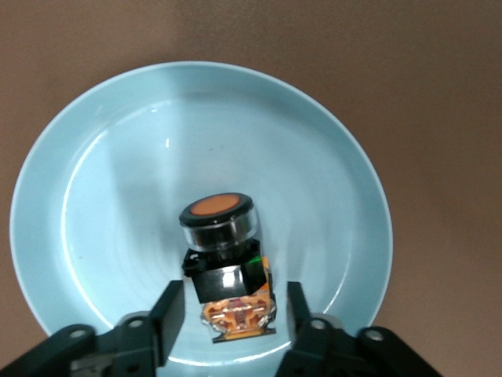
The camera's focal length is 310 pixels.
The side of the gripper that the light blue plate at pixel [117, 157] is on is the left.
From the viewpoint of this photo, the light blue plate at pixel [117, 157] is 15.0 centimeters away.
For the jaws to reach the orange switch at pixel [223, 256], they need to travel 0.3 centimeters to the left, 3.5 centimeters up and 2.4 centimeters back.
